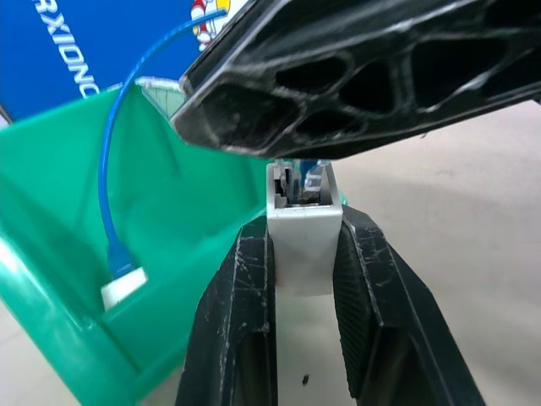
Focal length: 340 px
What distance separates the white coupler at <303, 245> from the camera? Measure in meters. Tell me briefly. The camera sees the white coupler at <303, 245> at a depth of 0.081 m.
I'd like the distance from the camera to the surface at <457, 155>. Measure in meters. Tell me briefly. From the viewpoint of this photo, the surface at <457, 155> is 0.231 m away.
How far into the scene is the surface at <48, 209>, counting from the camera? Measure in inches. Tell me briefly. The surface at <48, 209> sits 7.3 in from the camera.
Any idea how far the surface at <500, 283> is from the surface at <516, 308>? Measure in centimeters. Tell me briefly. From the surface at <500, 283> to the surface at <516, 308> it is 1.4 cm.
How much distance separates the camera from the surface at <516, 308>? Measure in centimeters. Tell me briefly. In this image, the depth of the surface at <516, 308> is roughly 13.0 cm.
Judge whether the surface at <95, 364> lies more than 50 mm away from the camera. Yes.
